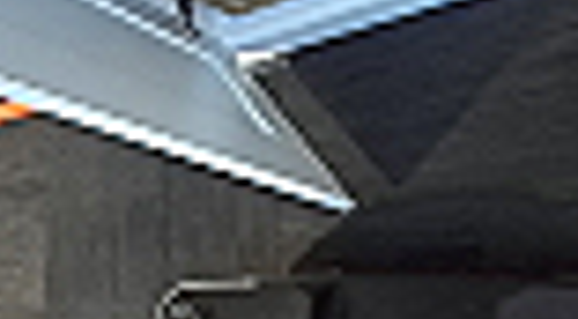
[request] Tell me the distance between the camera and pixel (426,307). (in millimeters) Tell me briefly.
[reply] Roughly 724 mm.
[request] What's the distance to pixel (292,33) from the camera position, in millimeters? Tell me briefly.
[reply] Close to 1091 mm.
[request] Is the distance from the camera to pixel (33,293) smaller than the distance from the camera to pixel (492,137)?
[reply] no
[request] Depth reading at pixel (351,77), in millimeters? Tell me briefly.
[reply] That's 1112 mm.
[request] How far away does pixel (448,204) sit from the point where this was shot, in millimeters? Tell me briefly.
[reply] Estimated at 983 mm.
[request] How far back from the lens is pixel (322,233), in millimeters? Tell me briefly.
[reply] Roughly 1069 mm from the viewpoint.
[request] Kindly provide the distance between pixel (492,137) and pixel (292,33). (in millimeters) Tell me briefly.
[reply] Roughly 342 mm.
[request] How long would a straight line from pixel (351,77) to pixel (33,293) be, in millimeters? Tell me briefly.
[reply] About 846 mm, straight-line.
